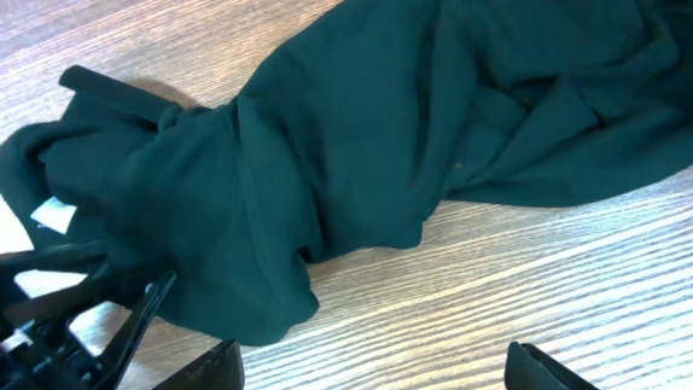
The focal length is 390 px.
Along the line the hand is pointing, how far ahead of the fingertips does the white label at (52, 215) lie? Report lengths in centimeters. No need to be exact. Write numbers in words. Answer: fifteen centimetres
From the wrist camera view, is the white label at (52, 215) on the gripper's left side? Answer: yes
